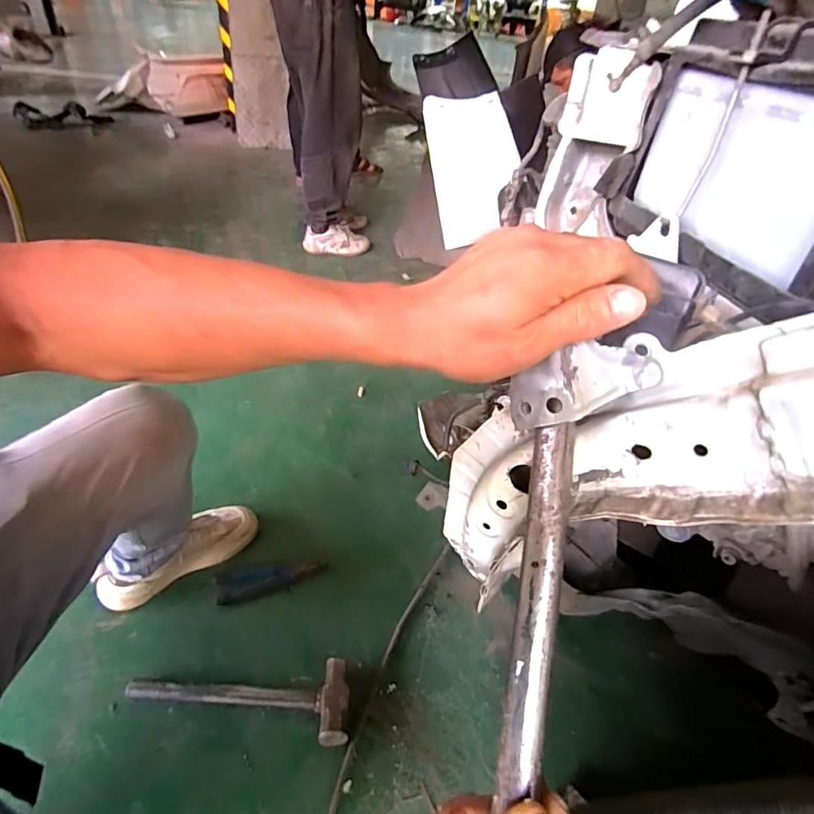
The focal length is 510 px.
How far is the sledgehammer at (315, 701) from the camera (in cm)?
73.3
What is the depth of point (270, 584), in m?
0.891
